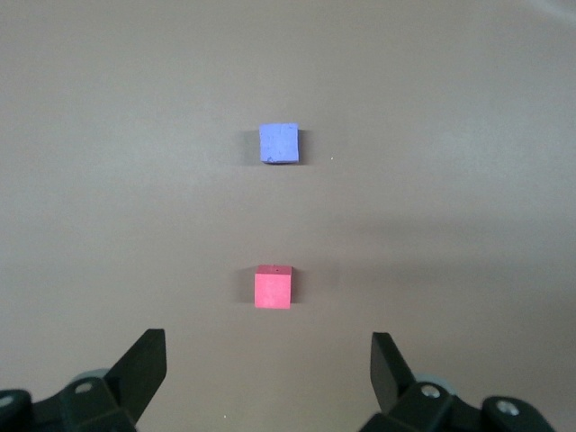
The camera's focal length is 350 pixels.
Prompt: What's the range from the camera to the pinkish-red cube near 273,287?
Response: 0.583 metres

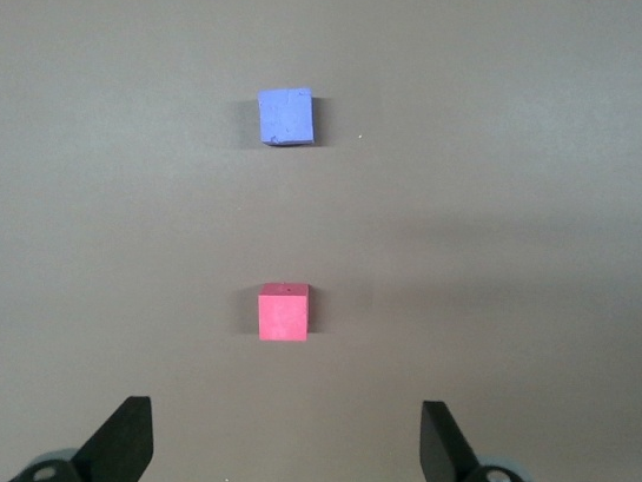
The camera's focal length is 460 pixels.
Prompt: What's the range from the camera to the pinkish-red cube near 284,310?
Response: 0.567 metres

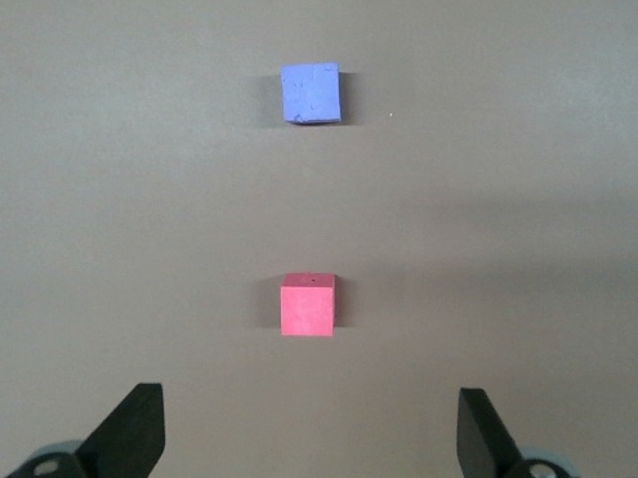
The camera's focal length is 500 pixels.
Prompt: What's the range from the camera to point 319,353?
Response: 0.649 metres

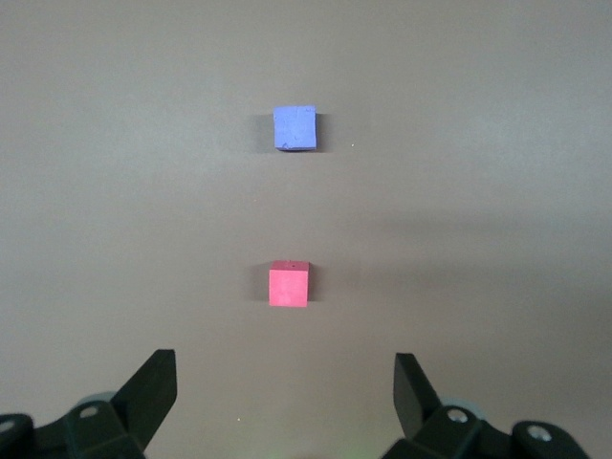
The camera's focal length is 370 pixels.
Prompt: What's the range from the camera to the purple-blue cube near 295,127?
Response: 0.540 metres

